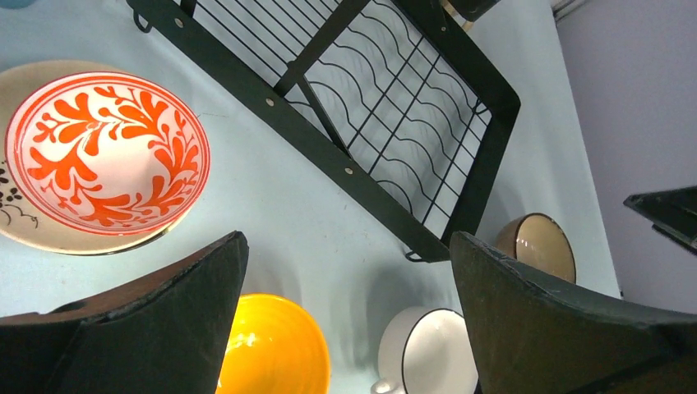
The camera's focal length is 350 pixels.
**Tell me whether the jaws would still fall short of the cream round plate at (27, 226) once pushed 0.1 metres along their axis.**
no

**What's the forward offset of the red-patterned bowl at (108, 152) from the fingertips along the tool axis? Round it. Tell me briefly.**
0.12 metres from the fingertips.

**Does the tan bowl at (531, 240) lie closer than 0.21 metres to the tips of the claw?**
no

**In which direction and by how much should the end effector translate sideways to align with the cream round plate? Round it. Answer in a sentence.**
That's 0.22 metres left.

**Which side would I find the red-patterned bowl at (108, 152) on relative to my fingers, left or right? Tell me briefly.**
Should be left.

